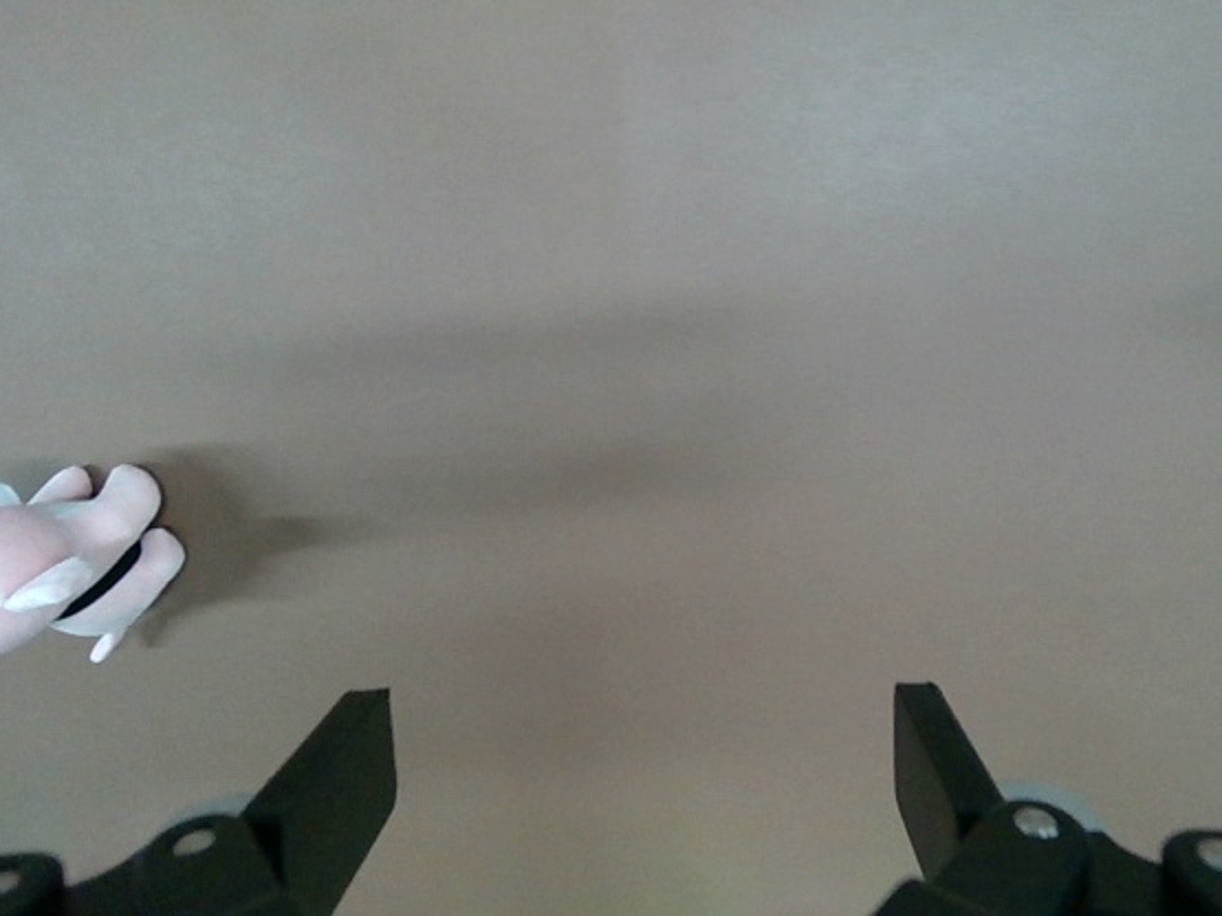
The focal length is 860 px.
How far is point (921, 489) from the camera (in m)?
0.586
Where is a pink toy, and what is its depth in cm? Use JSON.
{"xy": [58, 542], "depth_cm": 53.5}
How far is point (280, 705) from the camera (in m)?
0.662
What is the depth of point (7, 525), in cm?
50.9
